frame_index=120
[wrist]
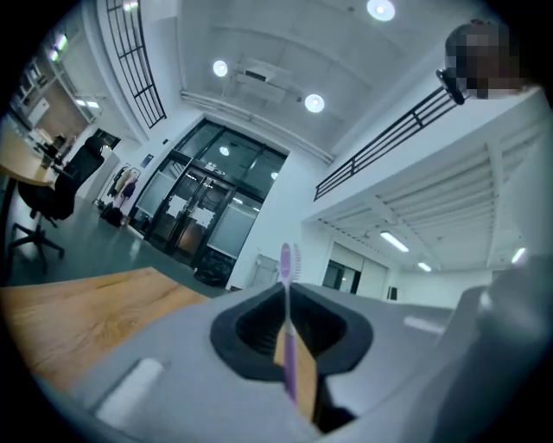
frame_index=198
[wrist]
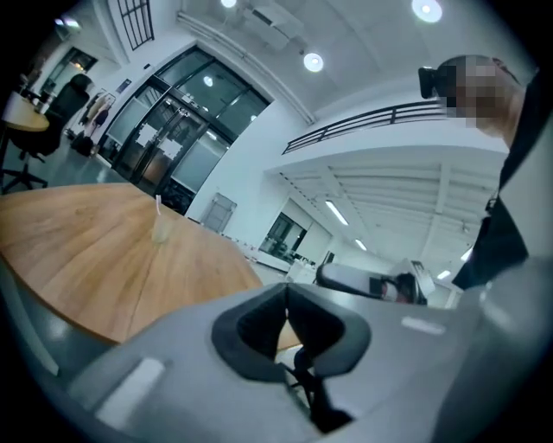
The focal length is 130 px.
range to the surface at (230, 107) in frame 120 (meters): 3.00
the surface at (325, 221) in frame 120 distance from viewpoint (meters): 3.44
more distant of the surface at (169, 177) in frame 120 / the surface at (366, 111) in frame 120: surface at (169, 177) in frame 120
